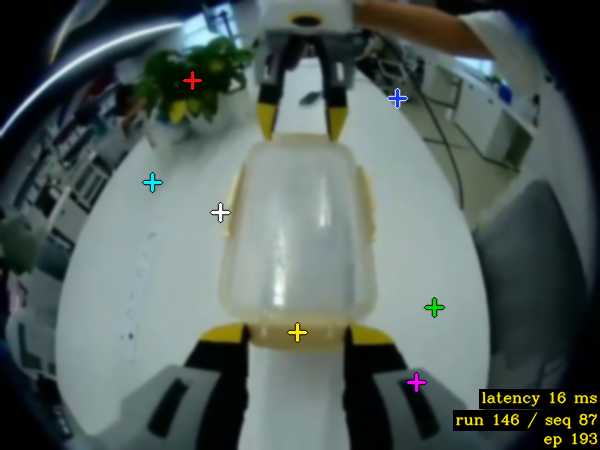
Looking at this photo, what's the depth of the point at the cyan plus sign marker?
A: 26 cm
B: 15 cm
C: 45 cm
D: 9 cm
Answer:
C
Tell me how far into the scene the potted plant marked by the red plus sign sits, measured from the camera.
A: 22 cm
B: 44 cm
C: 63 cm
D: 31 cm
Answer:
D
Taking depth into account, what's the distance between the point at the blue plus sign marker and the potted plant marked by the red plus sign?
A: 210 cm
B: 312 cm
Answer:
B
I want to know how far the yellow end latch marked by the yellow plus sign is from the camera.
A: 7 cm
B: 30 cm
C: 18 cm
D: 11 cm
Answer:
D
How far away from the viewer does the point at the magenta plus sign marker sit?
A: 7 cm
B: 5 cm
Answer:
B
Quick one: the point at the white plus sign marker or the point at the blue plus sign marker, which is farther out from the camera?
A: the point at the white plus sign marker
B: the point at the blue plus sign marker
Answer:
B
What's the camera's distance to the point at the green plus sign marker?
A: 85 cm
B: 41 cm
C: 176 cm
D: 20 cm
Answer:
D
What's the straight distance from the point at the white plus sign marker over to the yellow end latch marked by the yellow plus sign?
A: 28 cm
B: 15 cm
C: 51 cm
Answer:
A
